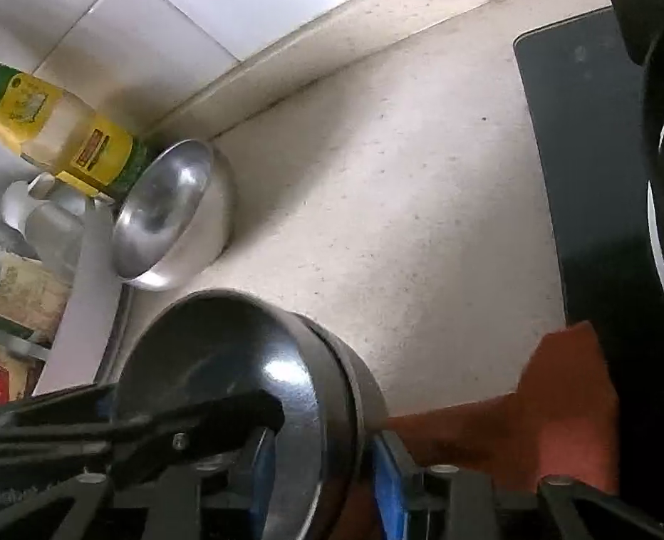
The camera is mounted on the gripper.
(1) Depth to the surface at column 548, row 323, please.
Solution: About 20.5cm.
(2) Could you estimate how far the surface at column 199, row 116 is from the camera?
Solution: About 43.3cm.
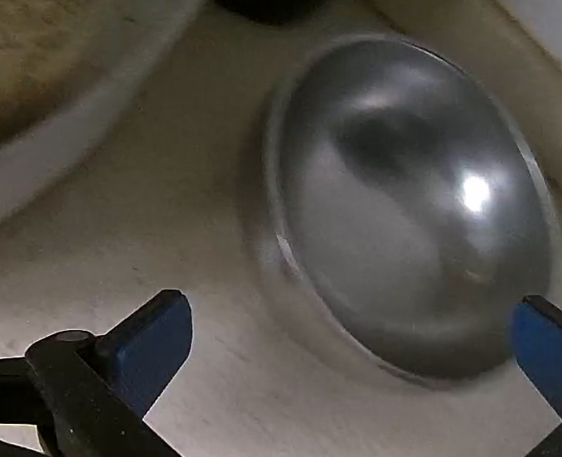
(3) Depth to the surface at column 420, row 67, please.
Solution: About 19.2cm.
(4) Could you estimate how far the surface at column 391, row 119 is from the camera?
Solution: About 19.7cm.
